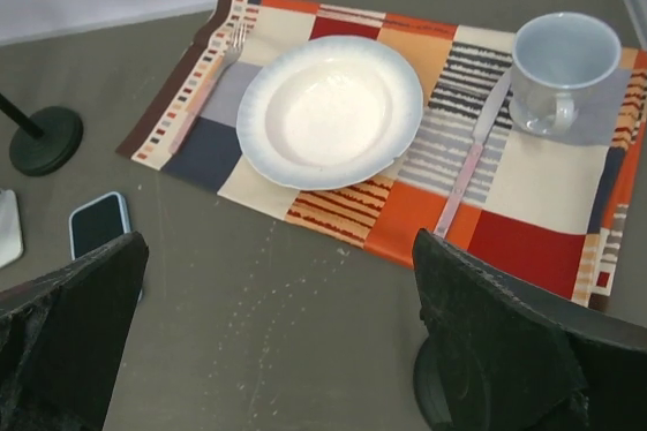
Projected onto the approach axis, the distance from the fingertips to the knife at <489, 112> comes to eleven inches.
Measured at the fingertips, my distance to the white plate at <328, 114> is fifteen inches.
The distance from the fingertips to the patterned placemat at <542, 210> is fifteen inches.
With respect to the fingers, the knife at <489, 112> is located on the right.
